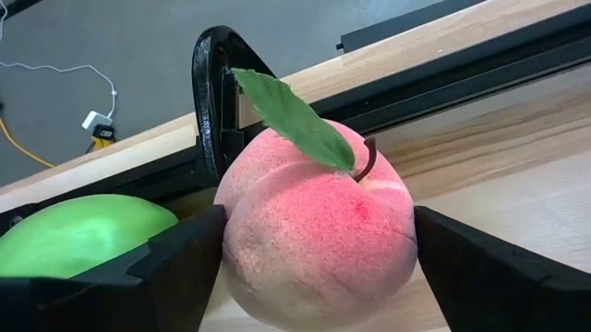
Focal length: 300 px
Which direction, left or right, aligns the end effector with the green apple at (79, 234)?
left

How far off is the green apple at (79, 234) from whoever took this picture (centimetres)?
10.6 cm

